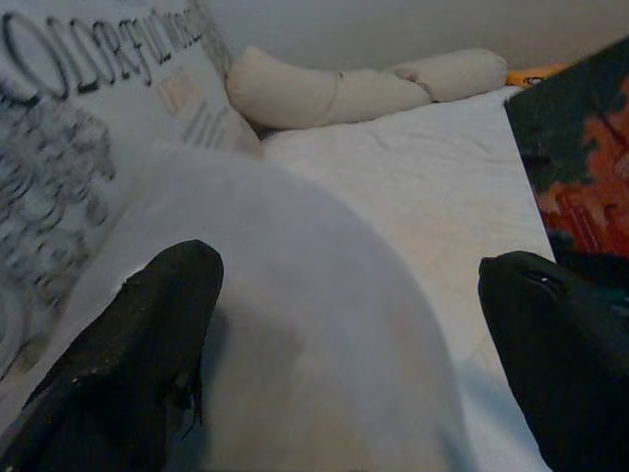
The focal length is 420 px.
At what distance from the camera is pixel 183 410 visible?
0.078 metres

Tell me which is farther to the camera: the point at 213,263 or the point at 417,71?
the point at 417,71

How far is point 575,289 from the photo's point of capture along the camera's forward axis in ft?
0.244

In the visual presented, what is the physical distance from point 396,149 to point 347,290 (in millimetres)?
692

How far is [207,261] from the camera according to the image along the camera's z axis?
98 millimetres

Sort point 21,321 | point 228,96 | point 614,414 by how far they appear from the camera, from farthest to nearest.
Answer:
1. point 228,96
2. point 21,321
3. point 614,414

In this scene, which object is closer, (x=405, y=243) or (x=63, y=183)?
(x=63, y=183)

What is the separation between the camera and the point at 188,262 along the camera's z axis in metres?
0.088

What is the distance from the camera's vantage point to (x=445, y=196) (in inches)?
24.54

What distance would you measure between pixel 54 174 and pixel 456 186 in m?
0.551

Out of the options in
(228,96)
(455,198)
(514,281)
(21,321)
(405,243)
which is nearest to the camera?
(514,281)

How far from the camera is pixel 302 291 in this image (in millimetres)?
152

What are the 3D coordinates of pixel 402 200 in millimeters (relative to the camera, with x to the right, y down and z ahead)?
(135, -53, 634)

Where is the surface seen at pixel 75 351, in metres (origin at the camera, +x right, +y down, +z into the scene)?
(-0.036, 0.018, 0.063)

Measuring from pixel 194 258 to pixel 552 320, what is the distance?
0.236 feet

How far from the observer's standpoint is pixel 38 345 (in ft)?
0.661

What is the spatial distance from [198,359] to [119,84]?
0.381 meters

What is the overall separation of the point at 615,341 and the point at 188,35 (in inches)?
31.96

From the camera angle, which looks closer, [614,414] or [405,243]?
[614,414]

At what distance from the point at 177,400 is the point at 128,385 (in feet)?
0.050

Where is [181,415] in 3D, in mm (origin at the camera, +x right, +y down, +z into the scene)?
(-25, 34, 77)

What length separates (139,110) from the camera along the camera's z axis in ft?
1.359

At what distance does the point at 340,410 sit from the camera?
0.123 m
